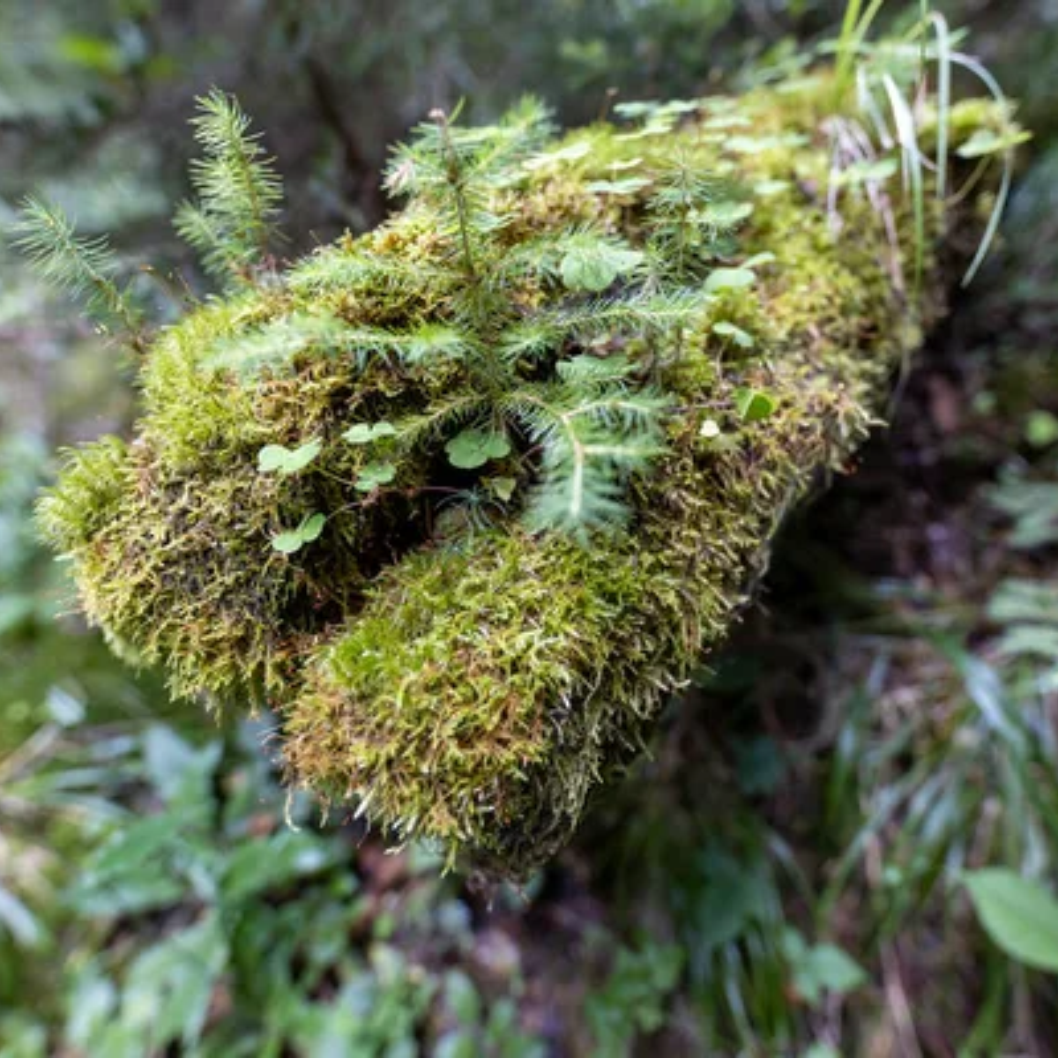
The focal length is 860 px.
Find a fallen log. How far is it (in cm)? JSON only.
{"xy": [525, 443], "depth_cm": 37.3}
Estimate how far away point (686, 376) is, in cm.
39.1
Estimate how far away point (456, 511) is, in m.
0.371
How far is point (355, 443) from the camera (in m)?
0.354
